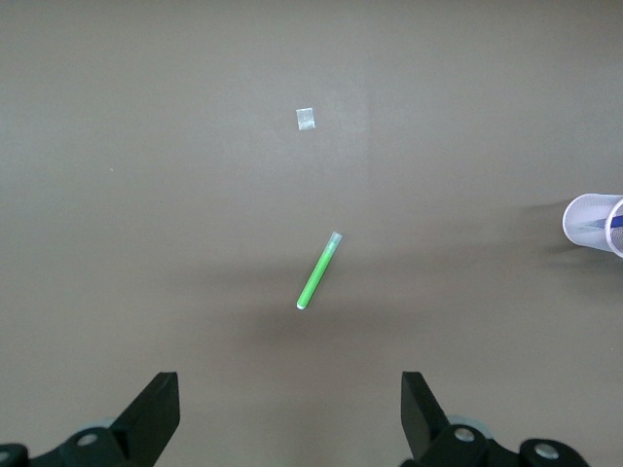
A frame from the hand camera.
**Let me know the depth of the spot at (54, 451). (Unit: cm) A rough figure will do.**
11

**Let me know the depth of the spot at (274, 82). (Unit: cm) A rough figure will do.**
55

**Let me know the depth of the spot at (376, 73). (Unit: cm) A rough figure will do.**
54

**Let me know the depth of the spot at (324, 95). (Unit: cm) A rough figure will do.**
55

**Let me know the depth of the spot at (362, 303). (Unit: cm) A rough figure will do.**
59

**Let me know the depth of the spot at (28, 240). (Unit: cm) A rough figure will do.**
58

